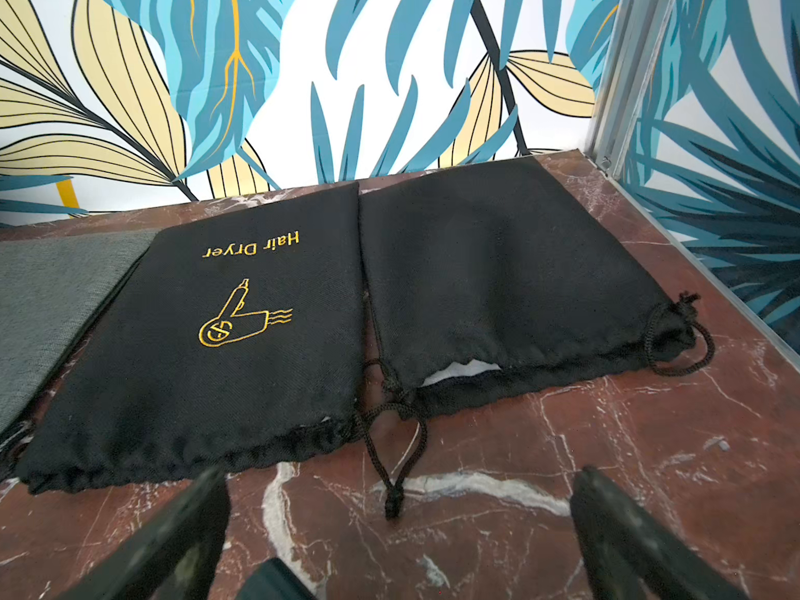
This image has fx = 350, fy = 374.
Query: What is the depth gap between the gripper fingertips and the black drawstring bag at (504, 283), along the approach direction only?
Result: 15.8 centimetres
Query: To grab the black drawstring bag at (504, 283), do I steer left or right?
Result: right
